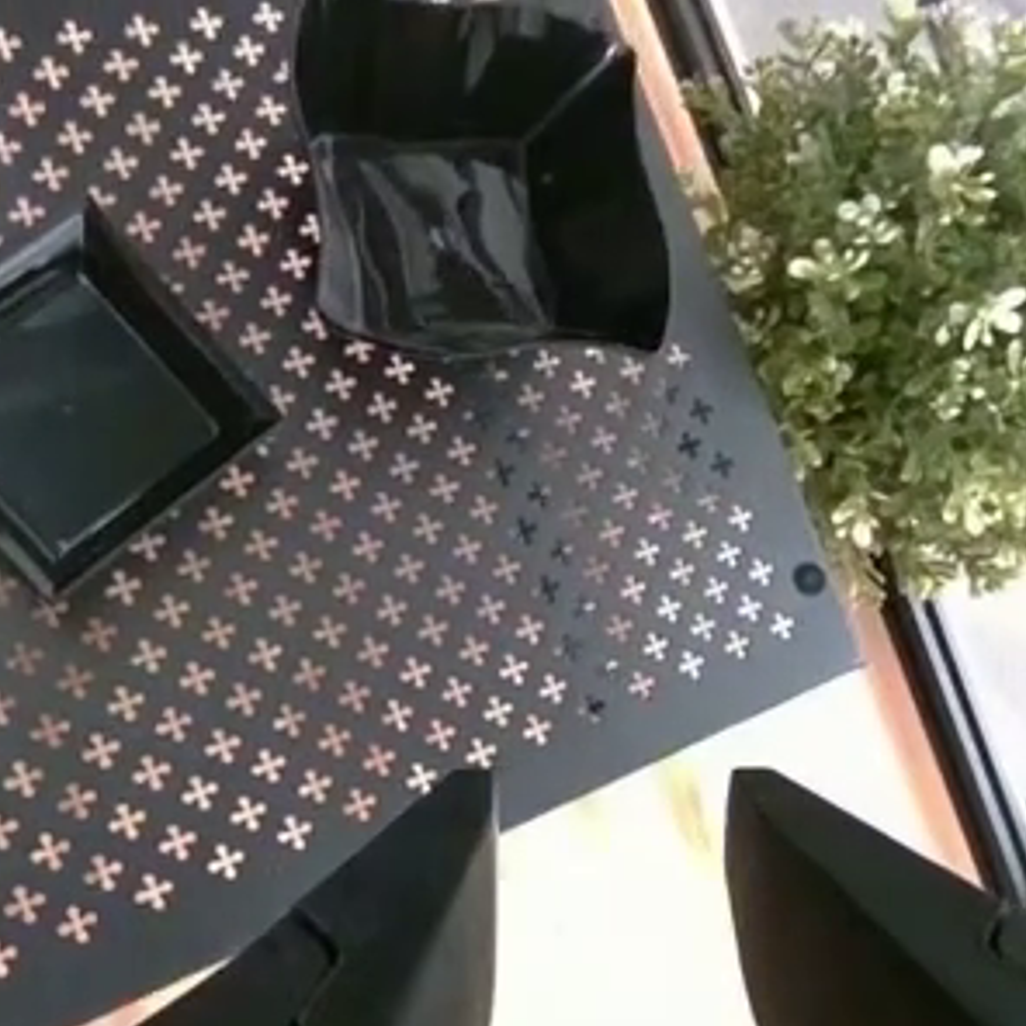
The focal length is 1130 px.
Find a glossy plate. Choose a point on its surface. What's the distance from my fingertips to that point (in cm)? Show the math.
Where the fingertips would meet: pixel (628, 811), depth ≈ 10.9 cm
Glossy plate: pixel (493, 240), depth ≈ 29.3 cm
Forward = object depth - fingertip depth = 29.3 - 10.9 = 18.4 cm
Right of the fingertips ≈ -1.7 cm
Down from the fingertips ≈ -11.7 cm
Straight-line distance = √(forward² + right² + down²) = √(18.4² + (-1.7)² + (-11.7)²) = 21.9 cm
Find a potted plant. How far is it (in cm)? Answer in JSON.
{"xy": [965, 223], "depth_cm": 30.9}
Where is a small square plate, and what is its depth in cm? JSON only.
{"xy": [57, 389], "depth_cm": 23.5}
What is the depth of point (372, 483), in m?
0.271
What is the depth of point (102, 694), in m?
0.239
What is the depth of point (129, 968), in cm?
23.2
